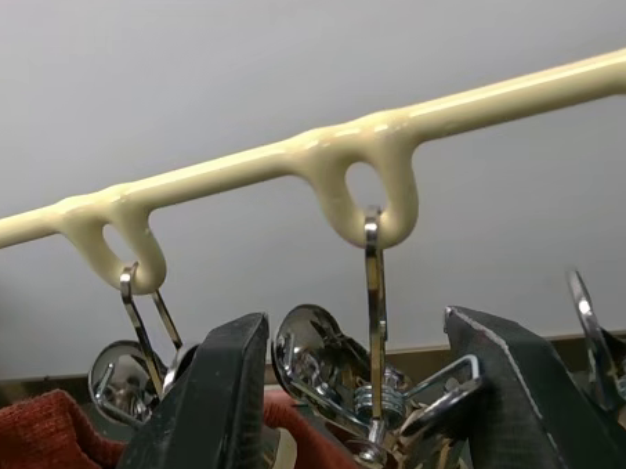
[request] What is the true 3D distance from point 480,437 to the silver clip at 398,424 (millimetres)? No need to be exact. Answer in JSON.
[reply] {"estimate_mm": 14}
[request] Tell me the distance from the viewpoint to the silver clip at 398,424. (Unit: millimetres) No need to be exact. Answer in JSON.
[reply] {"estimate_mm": 91}
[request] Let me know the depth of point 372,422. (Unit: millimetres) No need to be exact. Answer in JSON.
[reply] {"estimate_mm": 94}
